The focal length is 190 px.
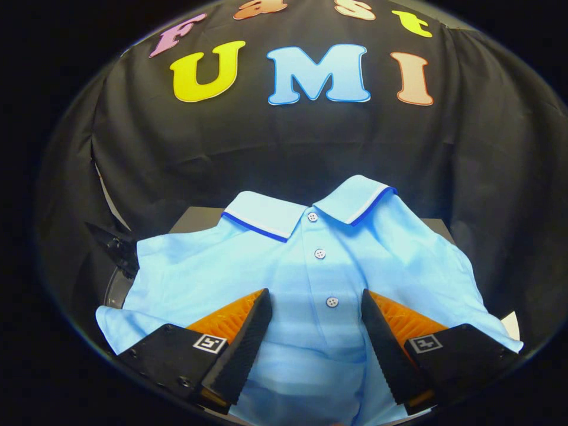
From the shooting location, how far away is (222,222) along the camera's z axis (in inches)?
8.70

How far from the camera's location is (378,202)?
0.568 ft

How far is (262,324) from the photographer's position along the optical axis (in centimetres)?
11.1

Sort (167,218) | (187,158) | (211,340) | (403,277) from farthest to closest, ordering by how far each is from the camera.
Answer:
(167,218), (187,158), (403,277), (211,340)

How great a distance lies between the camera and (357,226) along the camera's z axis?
17.4 cm

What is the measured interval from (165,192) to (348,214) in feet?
2.878

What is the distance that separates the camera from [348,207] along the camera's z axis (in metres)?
0.173

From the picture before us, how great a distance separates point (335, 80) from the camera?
497 millimetres

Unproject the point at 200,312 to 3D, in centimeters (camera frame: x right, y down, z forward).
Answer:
(-7.4, 9.0, 13.0)

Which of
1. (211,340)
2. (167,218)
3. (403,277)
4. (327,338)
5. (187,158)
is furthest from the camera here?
(167,218)

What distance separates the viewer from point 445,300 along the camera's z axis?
0.099m

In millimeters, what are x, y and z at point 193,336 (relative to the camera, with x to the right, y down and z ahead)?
(-50, 68, 69)

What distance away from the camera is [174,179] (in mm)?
758

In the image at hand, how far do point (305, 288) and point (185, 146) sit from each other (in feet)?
2.601

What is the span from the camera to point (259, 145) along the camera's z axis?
69.0cm

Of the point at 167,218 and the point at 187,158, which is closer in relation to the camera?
the point at 187,158

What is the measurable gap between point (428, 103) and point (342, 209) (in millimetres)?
708

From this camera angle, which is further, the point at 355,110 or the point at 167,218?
the point at 167,218

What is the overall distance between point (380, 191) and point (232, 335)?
7.18 inches

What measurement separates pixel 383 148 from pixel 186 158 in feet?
2.567

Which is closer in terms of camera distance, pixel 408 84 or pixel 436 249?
pixel 436 249

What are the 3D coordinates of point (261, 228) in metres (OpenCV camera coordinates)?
(-0.024, 0.018, 0.198)

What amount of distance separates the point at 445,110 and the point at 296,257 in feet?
2.661
